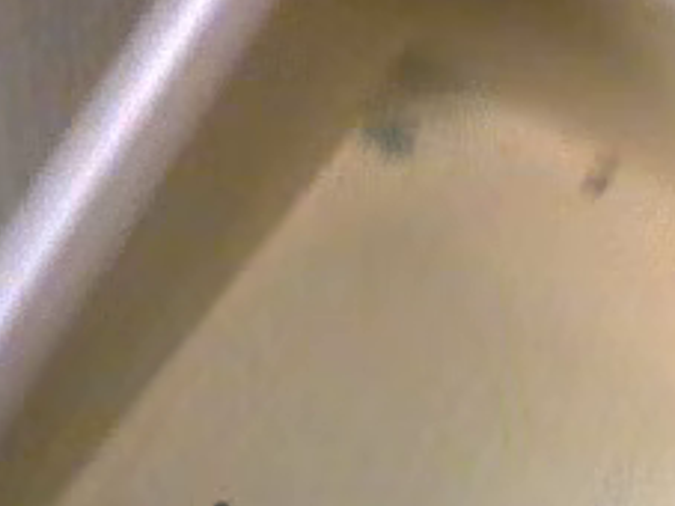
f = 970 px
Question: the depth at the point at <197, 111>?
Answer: 172 millimetres

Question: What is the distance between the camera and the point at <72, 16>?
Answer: 175 millimetres

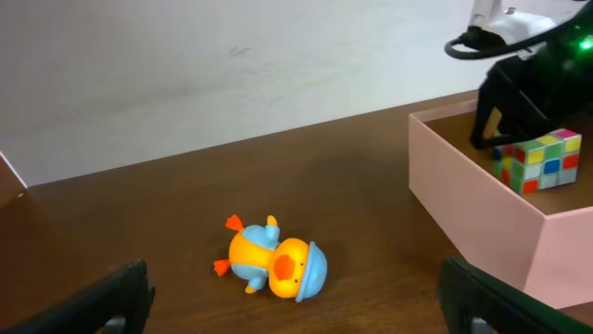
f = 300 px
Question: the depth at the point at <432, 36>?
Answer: 568 millimetres

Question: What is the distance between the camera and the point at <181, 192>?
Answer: 491 millimetres

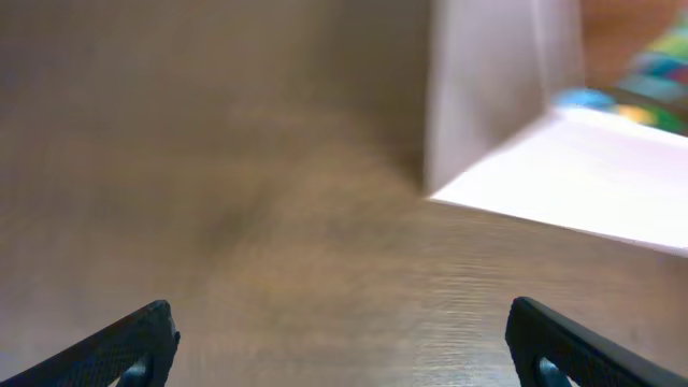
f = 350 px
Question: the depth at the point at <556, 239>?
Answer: 217 millimetres

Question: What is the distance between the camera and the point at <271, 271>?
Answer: 179 millimetres

